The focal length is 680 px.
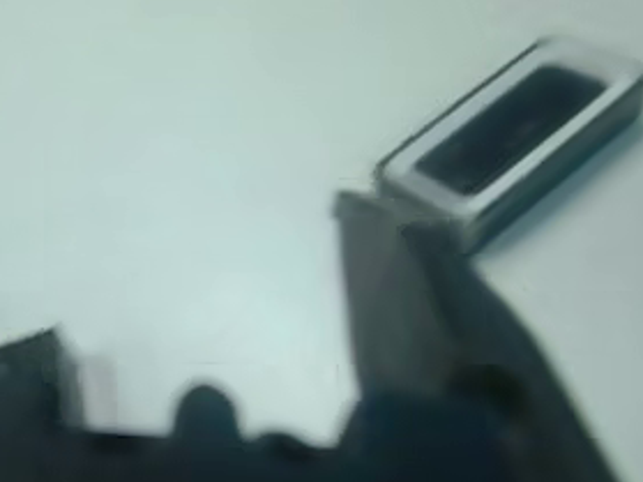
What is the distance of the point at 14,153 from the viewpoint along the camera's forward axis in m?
0.363

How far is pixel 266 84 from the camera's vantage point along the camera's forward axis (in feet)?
1.228

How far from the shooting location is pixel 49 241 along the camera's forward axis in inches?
12.48

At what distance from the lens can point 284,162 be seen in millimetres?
333

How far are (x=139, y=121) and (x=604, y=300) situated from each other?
0.774 feet

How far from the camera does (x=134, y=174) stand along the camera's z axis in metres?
0.339

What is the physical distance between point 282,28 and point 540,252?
0.203 m

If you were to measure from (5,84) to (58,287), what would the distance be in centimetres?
18.3

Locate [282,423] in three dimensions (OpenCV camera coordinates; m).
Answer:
(-0.014, 0.065, 0.244)

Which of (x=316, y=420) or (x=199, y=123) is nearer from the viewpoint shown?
(x=316, y=420)

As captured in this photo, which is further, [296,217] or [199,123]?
[199,123]

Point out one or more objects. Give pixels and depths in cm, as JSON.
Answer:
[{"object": "box", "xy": [519, 125], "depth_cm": 30.4}]

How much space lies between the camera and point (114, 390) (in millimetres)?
258

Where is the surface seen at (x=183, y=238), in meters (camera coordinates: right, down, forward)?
(-0.062, -0.001, 0.306)

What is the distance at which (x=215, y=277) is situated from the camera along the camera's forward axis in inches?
11.43

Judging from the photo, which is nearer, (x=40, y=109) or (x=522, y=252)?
(x=522, y=252)

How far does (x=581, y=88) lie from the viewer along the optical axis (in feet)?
1.026

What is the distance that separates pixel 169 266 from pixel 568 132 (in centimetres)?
16.8
